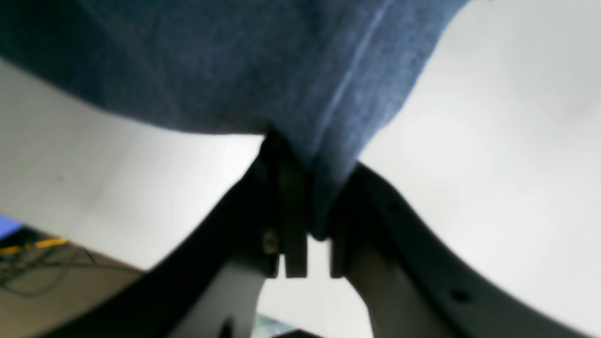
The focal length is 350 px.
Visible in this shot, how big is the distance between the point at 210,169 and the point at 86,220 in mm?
81

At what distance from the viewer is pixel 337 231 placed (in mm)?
101

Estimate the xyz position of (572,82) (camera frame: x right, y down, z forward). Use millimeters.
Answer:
(148, -47, 184)

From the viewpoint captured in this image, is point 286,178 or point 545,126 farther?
point 545,126

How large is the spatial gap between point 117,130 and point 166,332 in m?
0.168

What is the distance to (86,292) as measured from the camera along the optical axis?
3.265 ft

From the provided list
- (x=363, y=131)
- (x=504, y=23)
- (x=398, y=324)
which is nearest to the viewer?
(x=398, y=324)

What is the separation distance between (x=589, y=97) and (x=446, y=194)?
0.306 ft

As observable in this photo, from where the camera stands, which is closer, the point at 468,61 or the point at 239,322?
the point at 239,322

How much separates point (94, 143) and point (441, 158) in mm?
193

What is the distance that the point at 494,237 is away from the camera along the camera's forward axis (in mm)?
215

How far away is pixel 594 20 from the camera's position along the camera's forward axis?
174 mm

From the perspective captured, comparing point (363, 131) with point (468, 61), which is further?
point (468, 61)

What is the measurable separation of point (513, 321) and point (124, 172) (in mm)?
198

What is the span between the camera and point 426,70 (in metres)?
0.182

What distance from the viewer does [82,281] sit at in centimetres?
98.1

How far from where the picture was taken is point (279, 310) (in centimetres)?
23.0

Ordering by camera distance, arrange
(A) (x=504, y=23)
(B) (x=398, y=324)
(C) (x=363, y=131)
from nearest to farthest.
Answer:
(B) (x=398, y=324)
(C) (x=363, y=131)
(A) (x=504, y=23)

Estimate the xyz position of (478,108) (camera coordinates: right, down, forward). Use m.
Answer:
(0.098, -0.033, 0.189)

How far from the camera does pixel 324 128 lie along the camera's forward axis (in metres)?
0.098

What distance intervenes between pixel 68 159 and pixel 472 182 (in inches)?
9.04

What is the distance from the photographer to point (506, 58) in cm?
18.0

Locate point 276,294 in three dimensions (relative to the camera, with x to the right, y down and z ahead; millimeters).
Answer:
(-15, 81, 225)
